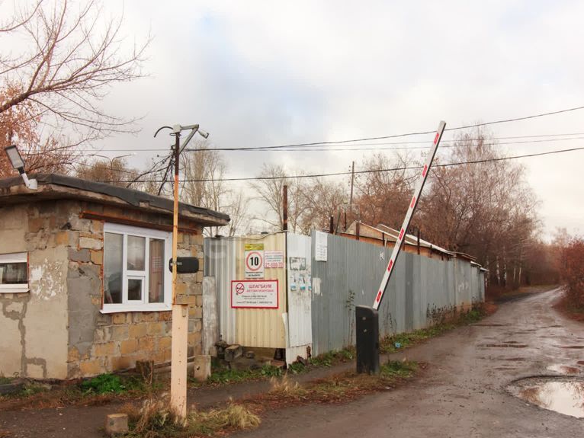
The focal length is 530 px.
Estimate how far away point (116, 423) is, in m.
5.93
